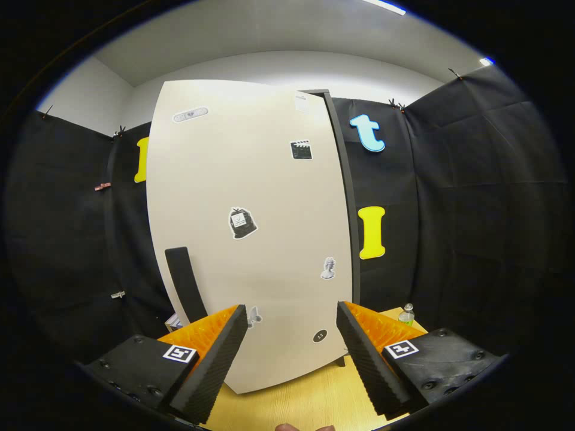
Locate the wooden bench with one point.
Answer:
(308, 401)

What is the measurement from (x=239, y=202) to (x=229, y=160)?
0.078 metres

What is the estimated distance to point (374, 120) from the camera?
0.982 m

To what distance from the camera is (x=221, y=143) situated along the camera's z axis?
0.918ft

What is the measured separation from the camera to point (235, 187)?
290 millimetres

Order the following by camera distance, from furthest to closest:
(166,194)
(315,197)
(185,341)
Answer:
(315,197) > (166,194) > (185,341)

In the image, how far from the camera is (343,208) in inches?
15.76

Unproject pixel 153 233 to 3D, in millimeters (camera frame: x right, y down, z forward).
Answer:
(-183, 27, 216)

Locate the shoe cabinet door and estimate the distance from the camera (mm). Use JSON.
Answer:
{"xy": [249, 239], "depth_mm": 295}

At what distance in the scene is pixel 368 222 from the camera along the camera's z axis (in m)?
1.005

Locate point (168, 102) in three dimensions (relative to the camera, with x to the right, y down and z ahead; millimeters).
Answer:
(-205, -224, 223)

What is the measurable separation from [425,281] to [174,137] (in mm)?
1406

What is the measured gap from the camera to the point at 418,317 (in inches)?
36.10

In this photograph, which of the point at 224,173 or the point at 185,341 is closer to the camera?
the point at 185,341

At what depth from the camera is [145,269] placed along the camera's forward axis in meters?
0.758

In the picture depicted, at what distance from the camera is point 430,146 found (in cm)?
82.3

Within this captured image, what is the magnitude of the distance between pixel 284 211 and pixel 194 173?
165 mm

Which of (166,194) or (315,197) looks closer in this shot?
(166,194)

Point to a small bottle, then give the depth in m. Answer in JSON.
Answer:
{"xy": [406, 314], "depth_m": 0.529}

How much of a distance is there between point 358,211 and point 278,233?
31.20 inches
